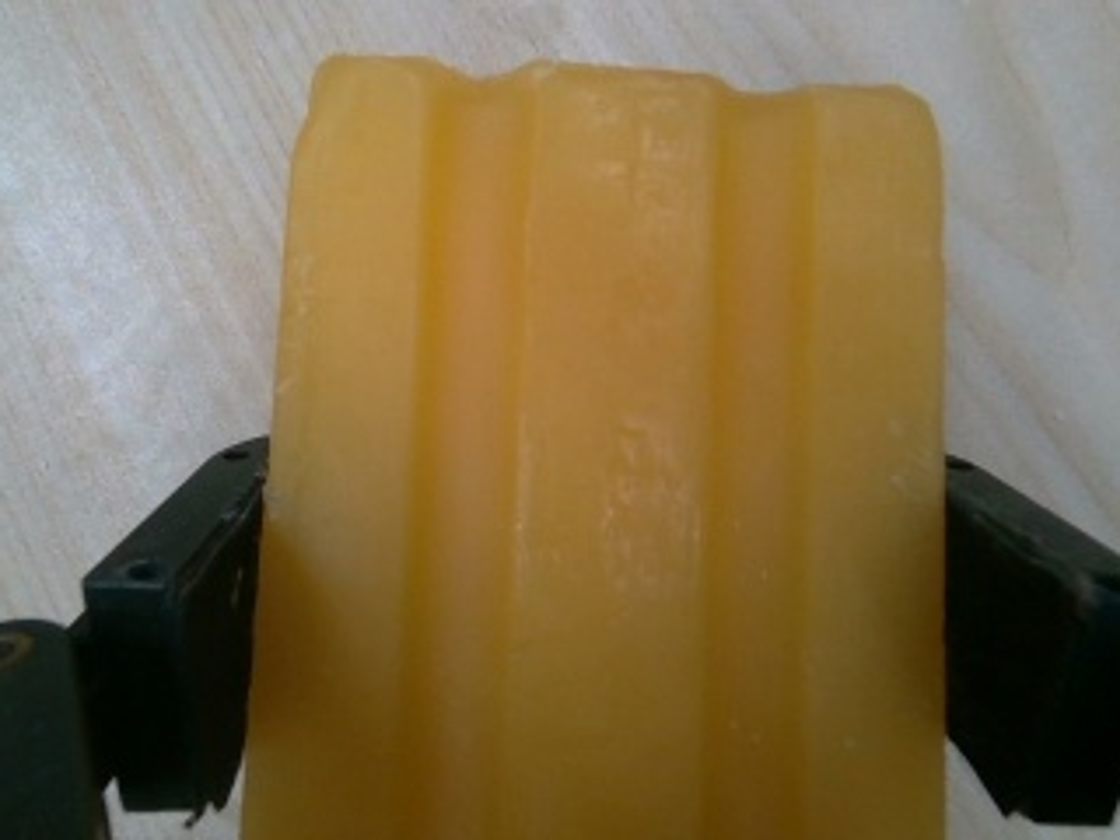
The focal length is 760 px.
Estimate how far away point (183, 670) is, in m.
0.066
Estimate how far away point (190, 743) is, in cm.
6.8
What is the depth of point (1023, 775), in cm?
7.0
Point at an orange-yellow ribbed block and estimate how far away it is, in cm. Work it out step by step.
Position in the image: (607, 474)
Opposite edges: (271, 448), (939, 448)
Span in the image = 939 − 271 = 668 px
Physical span ≈ 6.7 cm
Distance from the camera = focal length × physical span ÷ span in the image = 760 × 6.7 ÷ 668 = 7.6 cm
